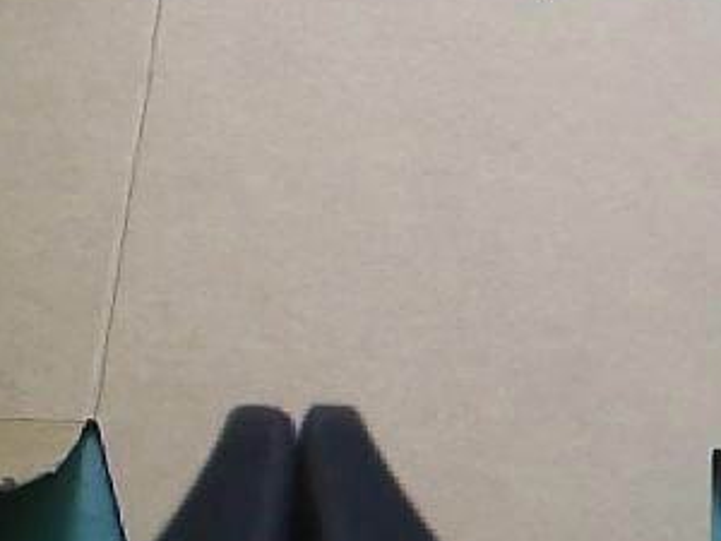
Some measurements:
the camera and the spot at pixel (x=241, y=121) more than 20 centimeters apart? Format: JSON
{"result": true}
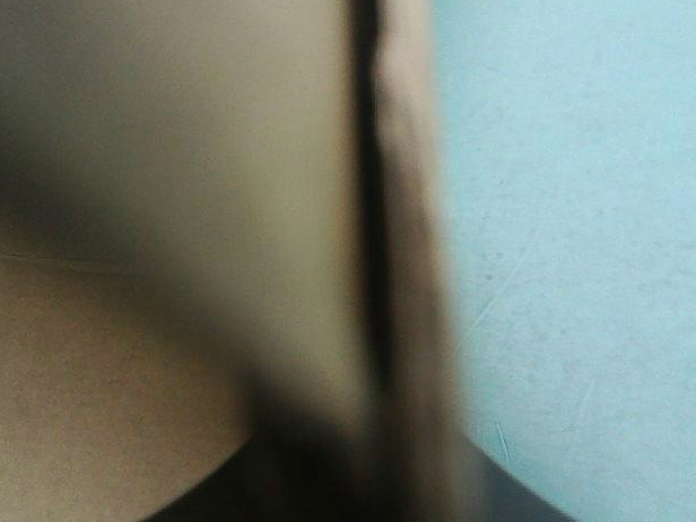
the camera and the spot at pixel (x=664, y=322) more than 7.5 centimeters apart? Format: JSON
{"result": true}
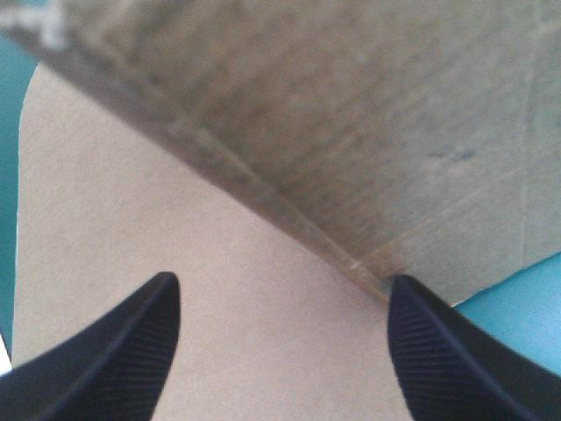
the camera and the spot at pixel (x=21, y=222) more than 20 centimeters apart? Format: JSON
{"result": true}
